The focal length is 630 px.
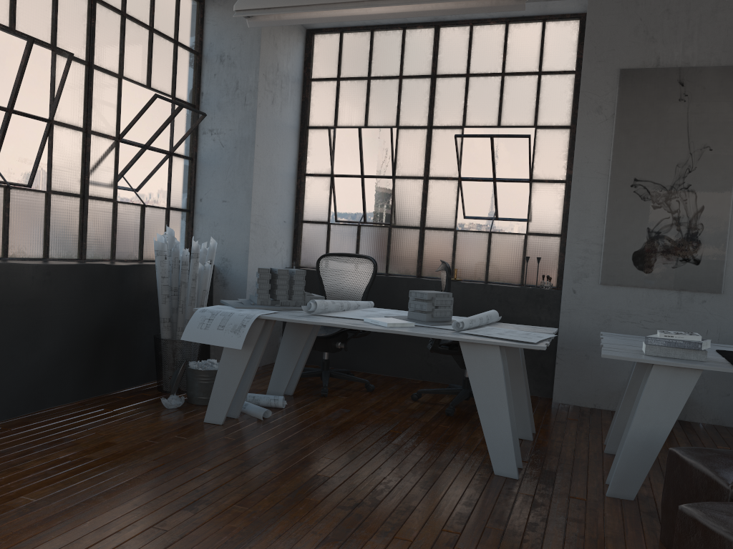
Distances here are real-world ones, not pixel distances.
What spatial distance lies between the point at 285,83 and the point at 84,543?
14.7ft

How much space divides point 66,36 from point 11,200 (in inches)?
46.0

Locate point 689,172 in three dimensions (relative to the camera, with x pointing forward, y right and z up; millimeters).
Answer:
(4686, 2386, 884)

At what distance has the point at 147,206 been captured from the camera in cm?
497

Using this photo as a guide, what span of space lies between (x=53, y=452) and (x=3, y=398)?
702 millimetres

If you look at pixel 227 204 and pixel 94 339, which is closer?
pixel 94 339

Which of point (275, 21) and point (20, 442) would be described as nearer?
point (20, 442)

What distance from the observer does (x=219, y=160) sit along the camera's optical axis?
5.45 m

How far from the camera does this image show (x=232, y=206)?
5425 millimetres

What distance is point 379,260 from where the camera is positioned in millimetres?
5889

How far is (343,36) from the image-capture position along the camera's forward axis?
5928 mm

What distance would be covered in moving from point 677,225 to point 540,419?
179 cm

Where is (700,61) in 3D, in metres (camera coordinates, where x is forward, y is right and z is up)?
(4.65, 2.45, 1.69)

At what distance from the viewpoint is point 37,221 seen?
4.06 metres

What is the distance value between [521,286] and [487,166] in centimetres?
106

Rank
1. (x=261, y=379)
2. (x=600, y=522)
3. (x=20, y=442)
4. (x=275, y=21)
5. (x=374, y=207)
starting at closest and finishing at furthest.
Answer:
(x=600, y=522) → (x=20, y=442) → (x=275, y=21) → (x=261, y=379) → (x=374, y=207)

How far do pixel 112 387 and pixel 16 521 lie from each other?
6.92 ft

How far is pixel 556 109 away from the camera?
531 centimetres

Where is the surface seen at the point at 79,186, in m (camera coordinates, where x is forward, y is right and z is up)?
(4.36, -1.97, 0.73)

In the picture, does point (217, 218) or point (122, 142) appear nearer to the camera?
point (122, 142)

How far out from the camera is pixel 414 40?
224 inches

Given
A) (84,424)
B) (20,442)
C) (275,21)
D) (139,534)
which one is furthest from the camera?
(275,21)

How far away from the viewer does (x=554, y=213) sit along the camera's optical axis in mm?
5344
